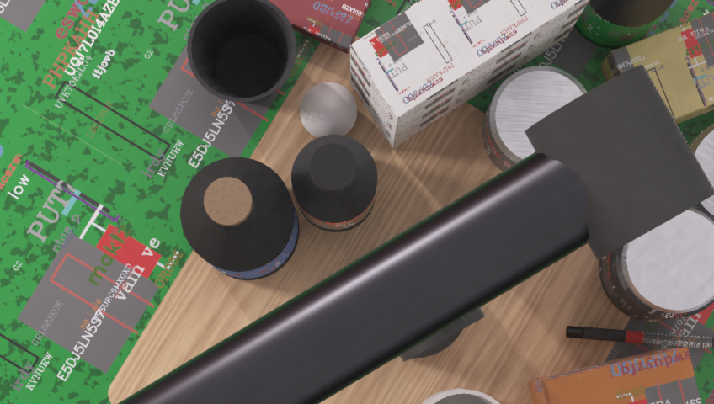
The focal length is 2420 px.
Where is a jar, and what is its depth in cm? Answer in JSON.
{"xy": [663, 270], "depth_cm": 166.9}
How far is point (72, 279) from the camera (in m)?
1.812
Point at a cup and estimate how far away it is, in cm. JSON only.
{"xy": [242, 49], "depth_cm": 182.1}
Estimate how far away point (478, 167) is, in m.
1.818
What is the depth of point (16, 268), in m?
1.813
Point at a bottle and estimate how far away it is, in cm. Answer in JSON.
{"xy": [334, 183], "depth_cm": 158.5}
